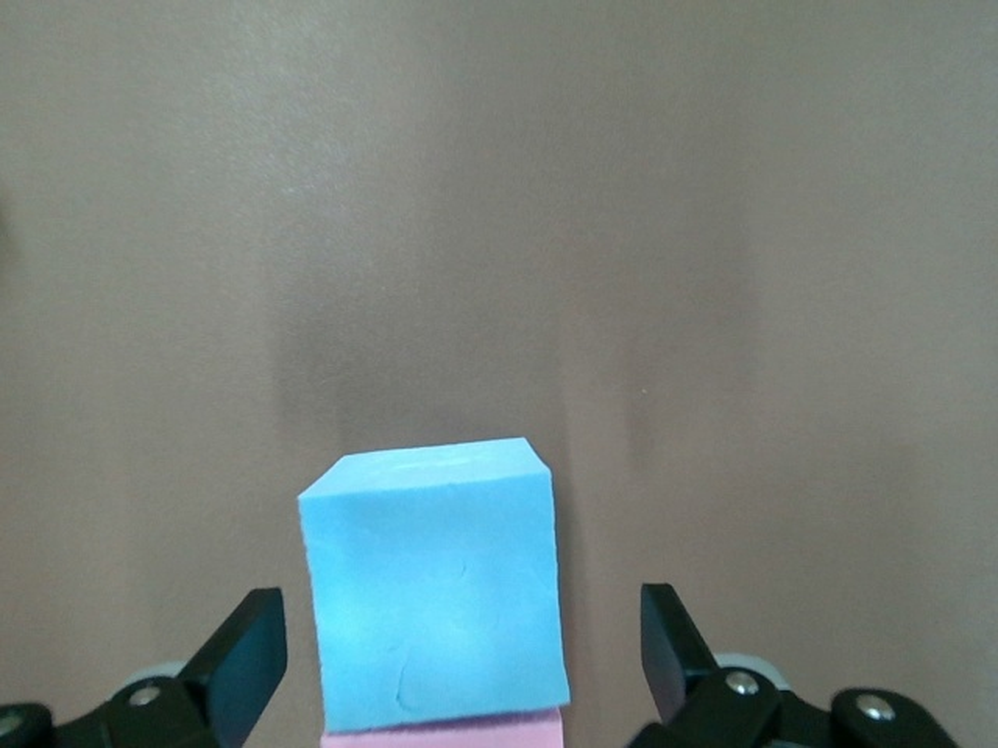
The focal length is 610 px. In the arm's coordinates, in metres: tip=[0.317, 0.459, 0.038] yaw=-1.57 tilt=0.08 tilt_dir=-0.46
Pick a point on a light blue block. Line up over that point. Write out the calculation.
Light blue block: at (432, 599)
Going straight down, the gripper lands at: (462, 596)
Error right in the image ≈ -0.006 m
Error up in the image ≈ 0.008 m
Image right, in the arm's axes = (cos(yaw), sin(yaw)) = (cos(-1.57), sin(-1.57)) = (0.001, -1.000)
Image up, in the arm's axes = (-sin(yaw), cos(yaw)) = (1.000, 0.001)
Move = error right × image right + error up × image up = -0.006 × (0.001, -1.000) + 0.008 × (1.000, 0.001) = (0.008, 0.006) m
Goal = tip + move = (0.317, 0.459) + (0.008, 0.006) = (0.325, 0.465) m
Distance to move = √(0.008² + 0.006²) = 0.010 m
Lined up to begin with (within 0.02 m)? 0.010 < 0.02, so yes
